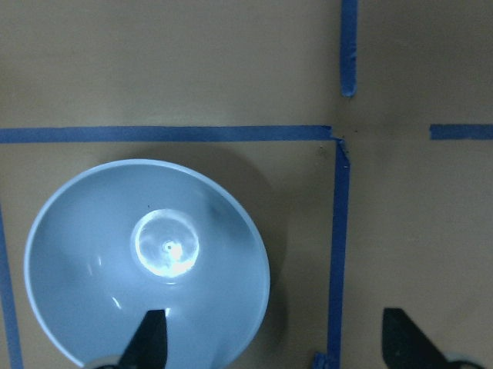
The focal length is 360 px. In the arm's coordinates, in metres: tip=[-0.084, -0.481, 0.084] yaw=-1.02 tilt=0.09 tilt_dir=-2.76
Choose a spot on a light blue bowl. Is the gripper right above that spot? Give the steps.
Light blue bowl: at (137, 236)
Where the gripper would land: (268, 244)
Gap right in the image ≈ -0.090 m
Gap up in the image ≈ 0.007 m
Image right, in the arm's axes = (cos(yaw), sin(yaw)) = (cos(-1.02), sin(-1.02)) = (0.523, -0.852)
Image up, in the arm's axes = (-sin(yaw), cos(yaw)) = (0.852, 0.523)
Move = gap right × image right + gap up × image up = -0.090 × (0.523, -0.852) + 0.007 × (0.852, 0.523) = (-0.041, 0.080) m
Goal = tip + move = (-0.084, -0.481) + (-0.041, 0.080) = (-0.125, -0.401) m
Distance to move = √((-0.041)² + 0.080²) = 0.090 m
Lined up (within 0.02 m)? 0.090 ≥ 0.02, so no
